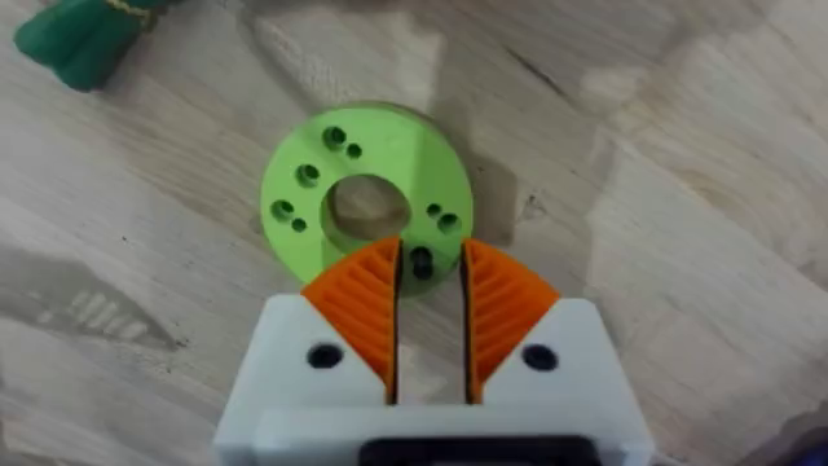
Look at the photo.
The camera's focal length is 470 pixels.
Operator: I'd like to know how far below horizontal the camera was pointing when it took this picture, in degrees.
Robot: approx. 66 degrees
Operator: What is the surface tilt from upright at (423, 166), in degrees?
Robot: approx. 79 degrees
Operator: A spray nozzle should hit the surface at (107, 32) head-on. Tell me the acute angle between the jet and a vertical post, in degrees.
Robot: approx. 61 degrees
